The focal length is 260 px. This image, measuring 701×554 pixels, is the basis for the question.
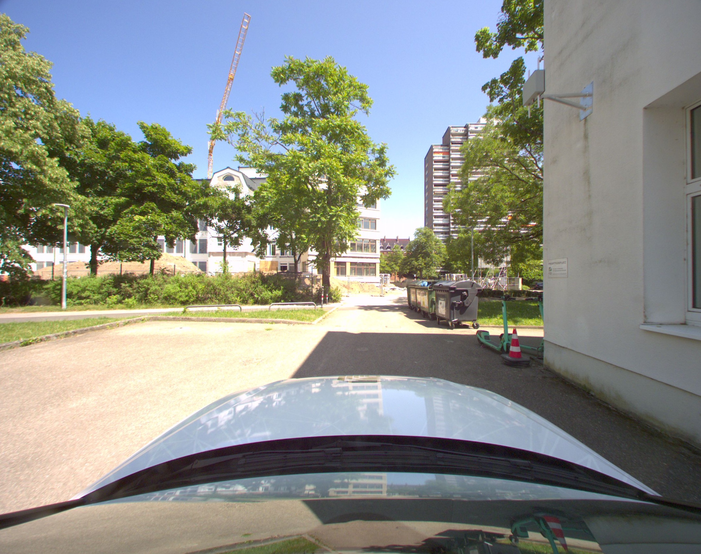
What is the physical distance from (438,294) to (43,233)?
20.6m

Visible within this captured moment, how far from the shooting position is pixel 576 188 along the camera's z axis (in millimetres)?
3665

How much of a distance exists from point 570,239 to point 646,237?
947mm

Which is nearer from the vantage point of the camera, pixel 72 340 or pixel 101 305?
pixel 72 340

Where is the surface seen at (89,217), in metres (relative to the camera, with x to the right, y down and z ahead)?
(-13.34, -2.87, 13.17)

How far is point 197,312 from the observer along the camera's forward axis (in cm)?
1206

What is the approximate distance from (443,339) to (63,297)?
15.6 metres

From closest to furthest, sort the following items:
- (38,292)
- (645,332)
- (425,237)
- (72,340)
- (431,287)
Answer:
(645,332), (72,340), (431,287), (38,292), (425,237)

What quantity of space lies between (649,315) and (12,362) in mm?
9887

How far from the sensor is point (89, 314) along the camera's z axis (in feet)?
36.9

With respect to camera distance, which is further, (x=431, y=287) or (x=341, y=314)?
(x=341, y=314)

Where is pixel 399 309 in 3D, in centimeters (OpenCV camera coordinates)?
(240, 180, 1418)

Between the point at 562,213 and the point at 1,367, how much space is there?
9.81 meters

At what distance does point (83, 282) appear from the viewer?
13642 millimetres

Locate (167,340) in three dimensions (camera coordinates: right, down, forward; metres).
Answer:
(-4.70, 1.60, 6.55)

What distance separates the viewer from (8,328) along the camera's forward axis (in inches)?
303

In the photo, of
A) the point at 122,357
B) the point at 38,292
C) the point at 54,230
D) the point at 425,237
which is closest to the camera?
the point at 122,357

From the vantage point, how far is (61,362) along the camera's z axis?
195 inches

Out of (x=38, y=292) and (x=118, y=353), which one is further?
(x=38, y=292)

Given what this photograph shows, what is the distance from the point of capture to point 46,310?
11.8 m

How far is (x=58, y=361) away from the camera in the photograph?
5.01 m

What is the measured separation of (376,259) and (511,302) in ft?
140

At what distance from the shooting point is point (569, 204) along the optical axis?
378 cm
